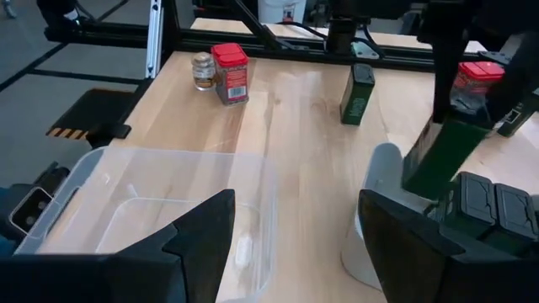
Prompt: What's the straight-line gap from fingertip to the small jar at (203, 63)? Measure in centimetres. No need to be exact. Number only.
Response: 41

